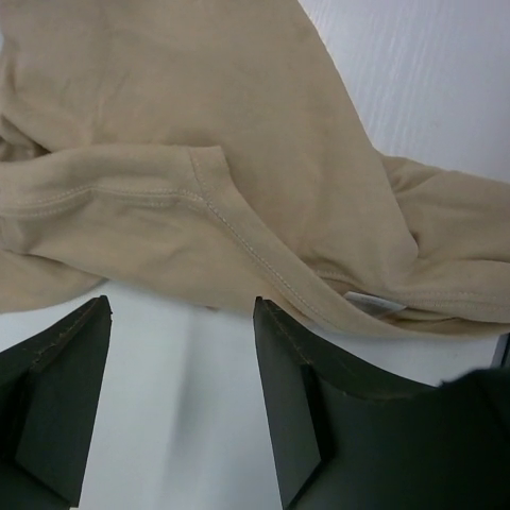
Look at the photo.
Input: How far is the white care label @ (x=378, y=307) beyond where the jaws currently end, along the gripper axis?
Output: 35mm more.
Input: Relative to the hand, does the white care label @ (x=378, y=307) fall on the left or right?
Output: Right.
